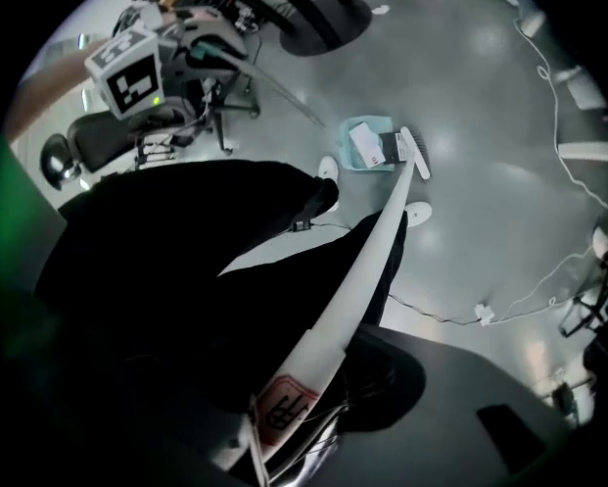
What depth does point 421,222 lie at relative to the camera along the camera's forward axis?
60.3cm

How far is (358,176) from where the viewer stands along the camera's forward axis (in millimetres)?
676

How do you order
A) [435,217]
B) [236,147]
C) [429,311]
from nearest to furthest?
[435,217] < [429,311] < [236,147]

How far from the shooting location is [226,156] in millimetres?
1047

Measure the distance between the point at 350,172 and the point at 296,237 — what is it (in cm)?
55.4

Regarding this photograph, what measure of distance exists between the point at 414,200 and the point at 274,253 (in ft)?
3.42

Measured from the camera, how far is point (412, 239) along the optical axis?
0.66 m

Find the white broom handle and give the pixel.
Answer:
(357,288)

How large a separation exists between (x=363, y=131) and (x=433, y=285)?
899 millimetres

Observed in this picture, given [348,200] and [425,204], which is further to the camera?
[348,200]

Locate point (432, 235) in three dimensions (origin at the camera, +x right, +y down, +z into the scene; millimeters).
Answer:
(634, -41, 595)

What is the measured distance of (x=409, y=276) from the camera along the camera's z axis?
0.73 meters

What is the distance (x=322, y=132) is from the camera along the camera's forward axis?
0.66 m

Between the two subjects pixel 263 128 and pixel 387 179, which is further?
pixel 263 128

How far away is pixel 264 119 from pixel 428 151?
92.6 centimetres

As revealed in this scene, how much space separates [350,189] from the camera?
0.72 metres

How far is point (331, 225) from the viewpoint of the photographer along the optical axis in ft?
2.84

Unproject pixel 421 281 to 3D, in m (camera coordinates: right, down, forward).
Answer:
(0.673, 0.218, 0.701)
